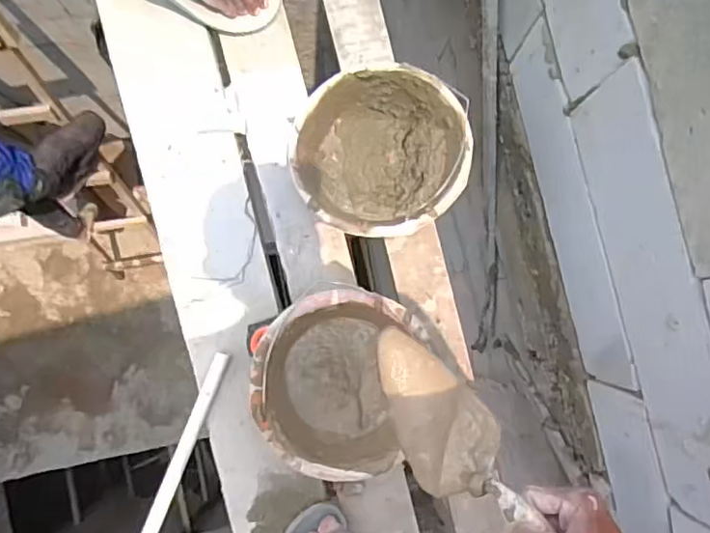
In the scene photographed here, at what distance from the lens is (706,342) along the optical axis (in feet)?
2.068

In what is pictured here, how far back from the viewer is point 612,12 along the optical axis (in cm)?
67.8

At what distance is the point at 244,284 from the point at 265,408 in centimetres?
23.4

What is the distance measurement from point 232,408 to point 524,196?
66.3 cm

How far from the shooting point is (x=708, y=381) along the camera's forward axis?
63.9 cm

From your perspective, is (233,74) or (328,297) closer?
(328,297)

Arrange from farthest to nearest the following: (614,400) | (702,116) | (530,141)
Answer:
(530,141), (614,400), (702,116)

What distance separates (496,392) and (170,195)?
103.4cm

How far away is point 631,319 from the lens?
793mm

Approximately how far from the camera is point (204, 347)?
94.7cm

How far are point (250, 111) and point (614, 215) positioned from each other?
597 mm

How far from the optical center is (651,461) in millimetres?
825

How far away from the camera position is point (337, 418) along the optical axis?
88.1cm

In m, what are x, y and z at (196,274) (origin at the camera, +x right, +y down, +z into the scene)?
(-0.249, 0.013, 0.956)

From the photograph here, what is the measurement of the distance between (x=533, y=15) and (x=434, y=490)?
759 millimetres

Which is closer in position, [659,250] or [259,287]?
[659,250]

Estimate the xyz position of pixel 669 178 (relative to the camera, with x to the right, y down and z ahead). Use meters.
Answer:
(0.366, -0.103, 0.638)

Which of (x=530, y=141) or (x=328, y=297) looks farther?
(x=530, y=141)

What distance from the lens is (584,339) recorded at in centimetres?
98.1

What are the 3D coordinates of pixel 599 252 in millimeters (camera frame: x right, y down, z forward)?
(373, -21, 847)

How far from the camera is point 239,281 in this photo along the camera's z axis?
958 mm

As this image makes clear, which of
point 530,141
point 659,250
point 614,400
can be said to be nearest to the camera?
point 659,250

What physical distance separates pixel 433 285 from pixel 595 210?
0.300 meters
